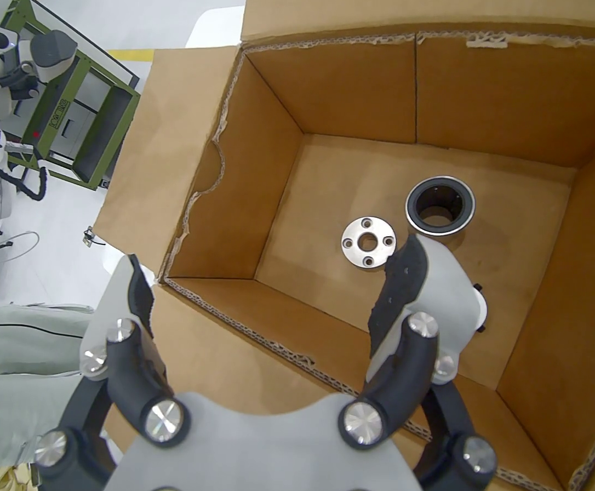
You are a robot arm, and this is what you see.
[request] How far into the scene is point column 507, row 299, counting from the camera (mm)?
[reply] 252 millimetres
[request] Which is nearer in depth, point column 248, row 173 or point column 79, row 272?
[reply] point column 248, row 173
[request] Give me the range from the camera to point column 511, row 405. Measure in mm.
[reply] 211 millimetres
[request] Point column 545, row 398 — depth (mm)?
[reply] 173 millimetres
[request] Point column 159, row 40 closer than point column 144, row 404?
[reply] no
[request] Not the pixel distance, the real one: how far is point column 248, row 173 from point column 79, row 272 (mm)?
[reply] 1875 millimetres
